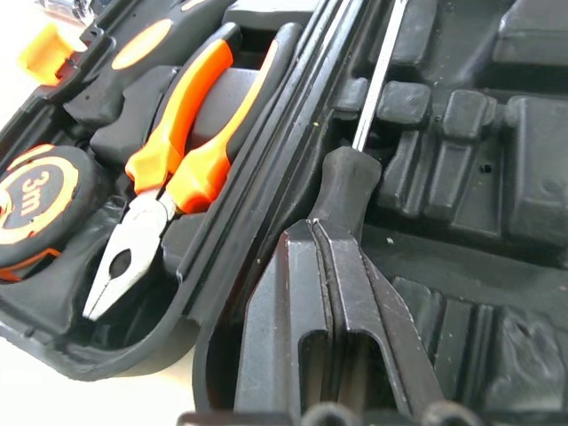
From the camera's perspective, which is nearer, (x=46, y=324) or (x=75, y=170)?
(x=46, y=324)

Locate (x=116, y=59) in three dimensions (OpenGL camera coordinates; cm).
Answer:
(-8.7, 8.1, -18.3)

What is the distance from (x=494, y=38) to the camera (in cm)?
13.6

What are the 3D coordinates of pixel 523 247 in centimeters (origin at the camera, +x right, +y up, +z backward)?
(7.3, -1.0, -10.6)

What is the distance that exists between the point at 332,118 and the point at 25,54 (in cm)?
16.4

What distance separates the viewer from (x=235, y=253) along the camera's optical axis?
104 millimetres

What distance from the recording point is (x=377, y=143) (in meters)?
0.132

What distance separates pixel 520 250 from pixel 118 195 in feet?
0.487

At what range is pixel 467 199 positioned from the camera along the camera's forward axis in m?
0.115

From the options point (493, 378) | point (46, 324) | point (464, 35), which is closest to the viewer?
point (493, 378)

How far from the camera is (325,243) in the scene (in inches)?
2.98

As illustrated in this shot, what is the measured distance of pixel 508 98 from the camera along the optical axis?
0.134 m

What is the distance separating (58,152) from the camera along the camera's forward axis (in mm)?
155

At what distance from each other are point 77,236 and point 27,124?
84mm

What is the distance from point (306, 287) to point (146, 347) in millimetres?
59

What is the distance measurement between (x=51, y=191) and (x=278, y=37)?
0.116 meters

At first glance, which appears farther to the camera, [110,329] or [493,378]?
[110,329]

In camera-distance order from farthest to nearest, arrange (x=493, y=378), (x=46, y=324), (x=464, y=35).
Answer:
(x=464, y=35), (x=46, y=324), (x=493, y=378)

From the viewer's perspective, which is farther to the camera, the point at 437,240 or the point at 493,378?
the point at 437,240

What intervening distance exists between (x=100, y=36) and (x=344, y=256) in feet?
0.652

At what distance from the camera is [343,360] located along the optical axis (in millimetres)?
60

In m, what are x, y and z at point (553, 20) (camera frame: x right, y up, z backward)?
(0.101, 0.072, -0.130)

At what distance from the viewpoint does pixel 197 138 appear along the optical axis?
0.143m
